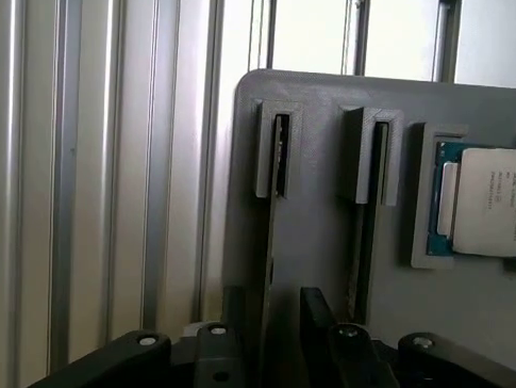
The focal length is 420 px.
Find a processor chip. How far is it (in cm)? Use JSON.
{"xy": [503, 182], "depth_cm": 16.3}
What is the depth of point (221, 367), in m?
0.089
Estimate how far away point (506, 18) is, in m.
0.180
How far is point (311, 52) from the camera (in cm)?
17.8
